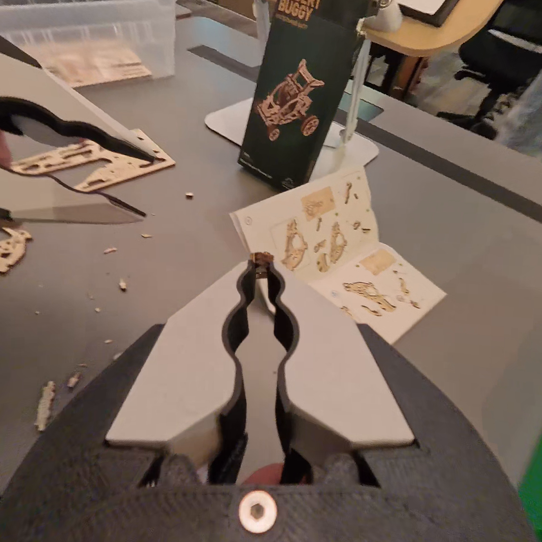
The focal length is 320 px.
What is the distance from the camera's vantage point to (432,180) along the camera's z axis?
466 mm

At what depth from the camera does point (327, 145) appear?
0.475m

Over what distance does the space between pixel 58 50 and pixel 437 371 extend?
587 millimetres

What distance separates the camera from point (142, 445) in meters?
0.060

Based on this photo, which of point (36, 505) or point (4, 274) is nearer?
point (36, 505)

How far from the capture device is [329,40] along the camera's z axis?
301mm

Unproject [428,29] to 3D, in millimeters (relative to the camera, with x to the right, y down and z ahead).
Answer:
(137, -208, 297)

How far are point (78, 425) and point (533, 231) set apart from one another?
52.4 cm

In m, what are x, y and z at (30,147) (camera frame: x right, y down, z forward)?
(-0.286, -0.144, 0.378)

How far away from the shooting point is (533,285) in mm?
353

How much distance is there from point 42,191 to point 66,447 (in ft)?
0.481

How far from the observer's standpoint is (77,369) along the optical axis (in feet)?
0.723

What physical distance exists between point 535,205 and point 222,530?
0.575 meters

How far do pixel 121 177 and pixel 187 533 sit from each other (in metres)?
0.384

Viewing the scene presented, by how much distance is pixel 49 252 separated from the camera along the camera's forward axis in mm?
285

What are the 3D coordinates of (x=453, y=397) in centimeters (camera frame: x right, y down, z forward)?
(14.7, 10.4, 25.2)

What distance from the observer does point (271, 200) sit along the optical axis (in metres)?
0.272

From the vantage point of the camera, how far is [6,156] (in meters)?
0.200
